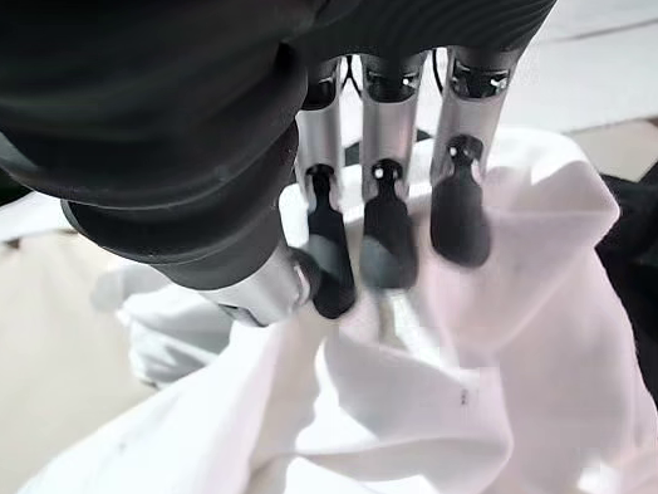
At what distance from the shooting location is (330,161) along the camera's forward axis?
0.421ft

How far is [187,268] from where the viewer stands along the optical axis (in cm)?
7.9

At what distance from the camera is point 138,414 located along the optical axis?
5.10 inches

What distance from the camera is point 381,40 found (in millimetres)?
88

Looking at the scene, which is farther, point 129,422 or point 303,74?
point 129,422

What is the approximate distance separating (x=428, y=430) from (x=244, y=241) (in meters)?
0.069

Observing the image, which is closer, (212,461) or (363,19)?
(363,19)

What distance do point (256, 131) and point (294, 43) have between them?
2.6 centimetres

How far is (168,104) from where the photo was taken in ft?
0.163

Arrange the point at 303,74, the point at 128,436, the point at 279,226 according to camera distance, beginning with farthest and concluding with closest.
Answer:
the point at 128,436, the point at 279,226, the point at 303,74

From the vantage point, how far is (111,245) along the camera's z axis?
0.216 feet

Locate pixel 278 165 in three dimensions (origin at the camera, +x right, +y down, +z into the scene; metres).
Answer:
(-0.009, -0.015, 0.074)

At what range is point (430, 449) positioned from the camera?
0.327 ft

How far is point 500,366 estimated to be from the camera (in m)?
0.109

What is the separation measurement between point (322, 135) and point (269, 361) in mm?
70

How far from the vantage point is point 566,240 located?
0.124 metres

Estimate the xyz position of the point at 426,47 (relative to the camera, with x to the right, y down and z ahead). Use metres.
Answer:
(0.021, -0.044, 0.092)

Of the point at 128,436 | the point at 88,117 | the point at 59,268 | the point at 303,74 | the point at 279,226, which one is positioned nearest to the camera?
the point at 88,117

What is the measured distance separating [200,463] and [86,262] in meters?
0.353

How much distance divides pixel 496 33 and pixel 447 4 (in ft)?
0.055

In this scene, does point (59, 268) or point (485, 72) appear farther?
point (59, 268)

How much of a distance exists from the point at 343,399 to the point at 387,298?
0.106 ft

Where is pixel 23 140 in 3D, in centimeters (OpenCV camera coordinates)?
(-4.0, -1.4, 5.3)
